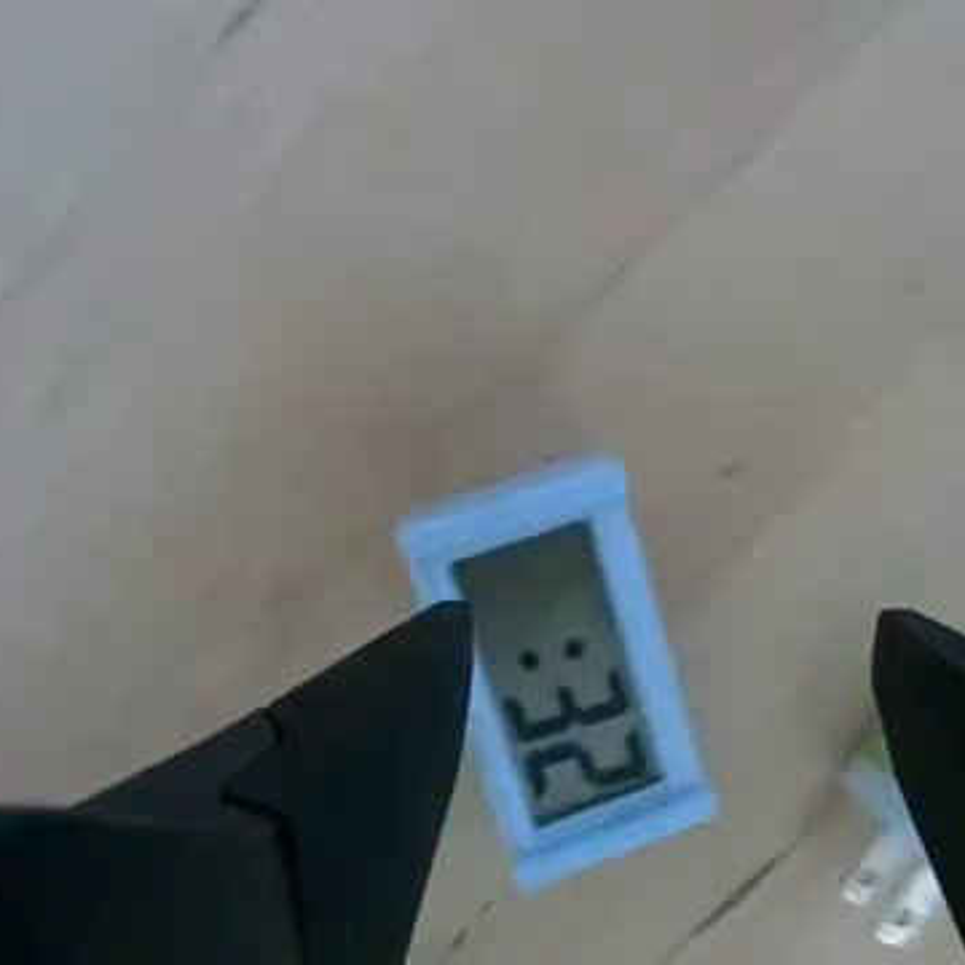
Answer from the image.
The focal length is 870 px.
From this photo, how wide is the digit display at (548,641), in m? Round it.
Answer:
Approx. 0.02 meters.
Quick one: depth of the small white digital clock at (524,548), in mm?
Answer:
Approx. 136 millimeters.
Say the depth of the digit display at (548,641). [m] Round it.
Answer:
Approx. 0.14 meters.
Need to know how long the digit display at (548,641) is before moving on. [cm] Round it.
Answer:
Approx. 5 centimeters.
